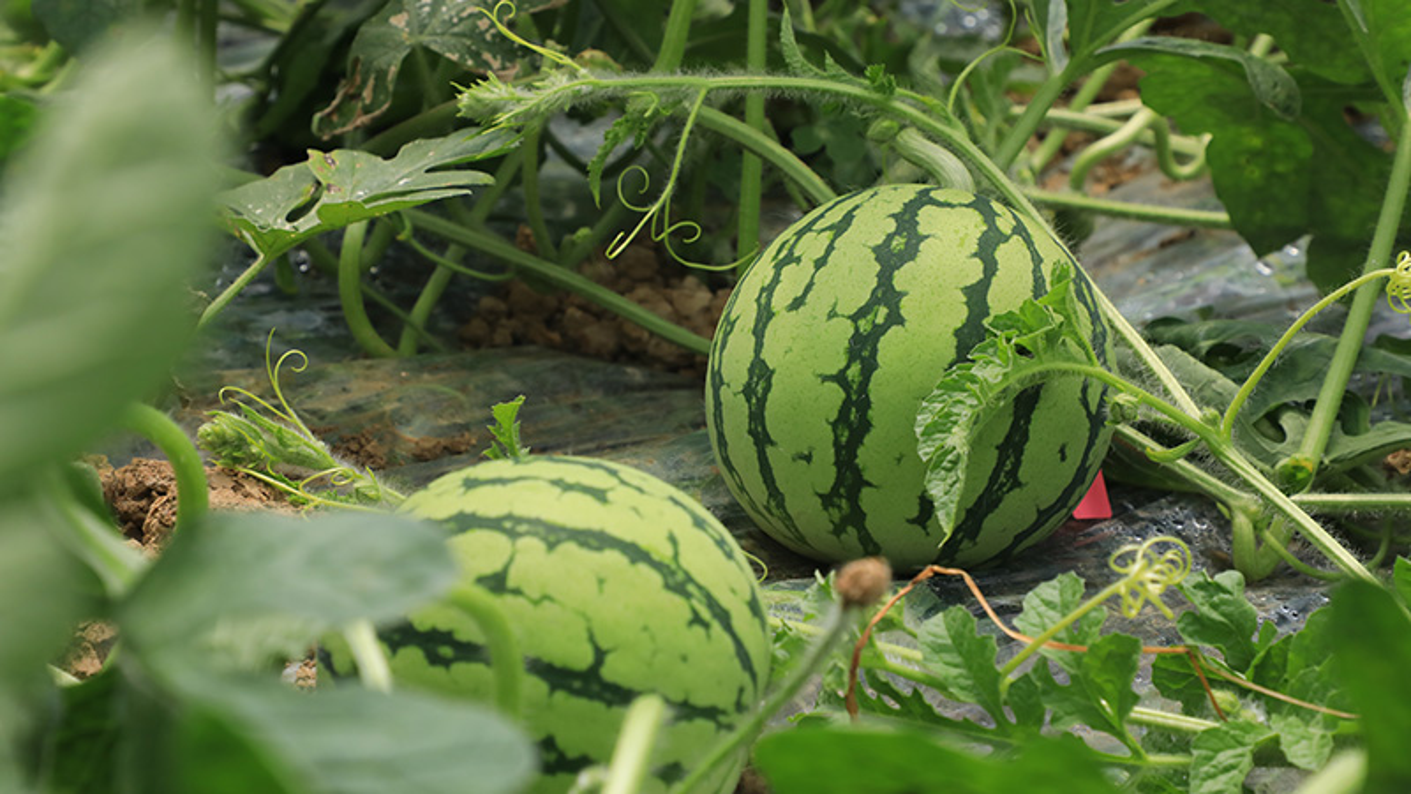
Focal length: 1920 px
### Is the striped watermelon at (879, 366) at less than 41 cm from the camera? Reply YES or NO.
NO

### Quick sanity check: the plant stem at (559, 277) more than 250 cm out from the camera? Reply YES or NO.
NO

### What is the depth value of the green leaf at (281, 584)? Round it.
approx. 51 cm

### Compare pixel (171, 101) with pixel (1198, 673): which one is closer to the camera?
pixel (171, 101)

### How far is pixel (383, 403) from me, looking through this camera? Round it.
approx. 111 cm

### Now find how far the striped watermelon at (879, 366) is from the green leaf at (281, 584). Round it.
approx. 41 cm

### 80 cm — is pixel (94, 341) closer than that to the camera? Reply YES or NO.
YES

